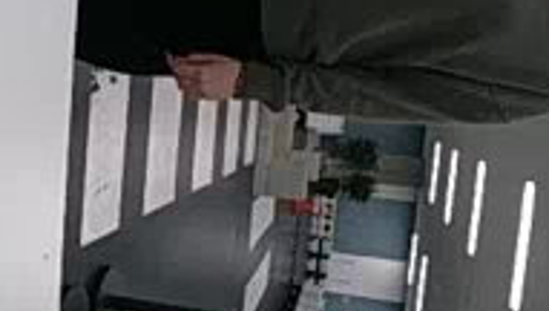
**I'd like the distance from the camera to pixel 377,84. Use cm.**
106.5

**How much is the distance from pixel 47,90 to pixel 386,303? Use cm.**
1479.9

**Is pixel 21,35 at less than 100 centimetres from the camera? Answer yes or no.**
yes

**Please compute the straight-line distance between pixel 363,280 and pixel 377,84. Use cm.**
1421.6

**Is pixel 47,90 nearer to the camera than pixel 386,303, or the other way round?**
pixel 47,90

